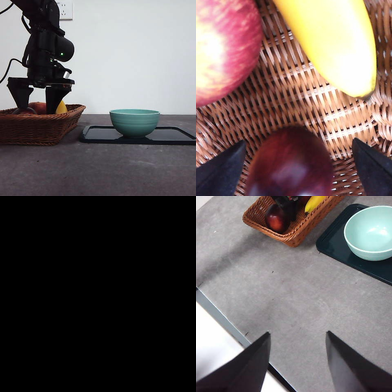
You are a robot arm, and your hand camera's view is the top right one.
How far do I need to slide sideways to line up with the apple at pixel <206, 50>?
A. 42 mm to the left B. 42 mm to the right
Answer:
A
